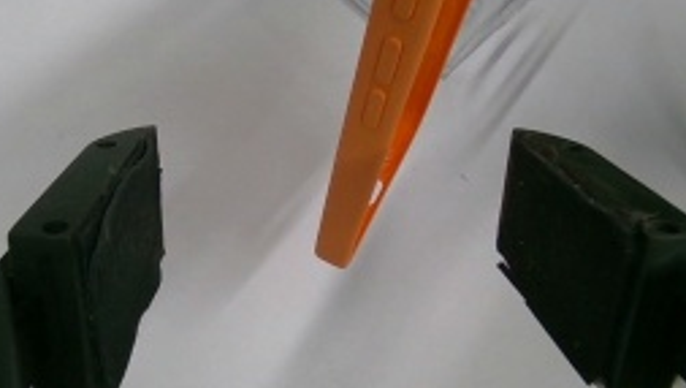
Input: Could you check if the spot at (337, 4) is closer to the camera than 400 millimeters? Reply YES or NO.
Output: YES
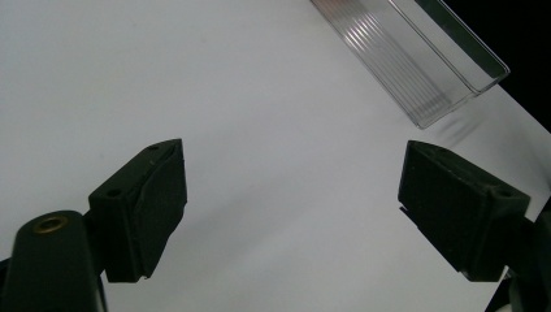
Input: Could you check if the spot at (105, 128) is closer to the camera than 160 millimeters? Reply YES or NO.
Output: NO
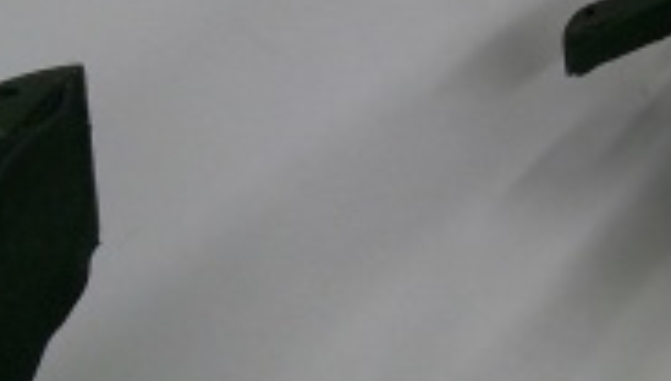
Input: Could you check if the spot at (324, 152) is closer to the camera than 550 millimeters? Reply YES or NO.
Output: YES
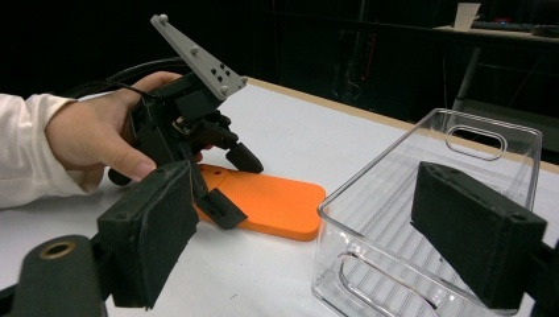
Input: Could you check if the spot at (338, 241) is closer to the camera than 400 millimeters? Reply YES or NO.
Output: YES
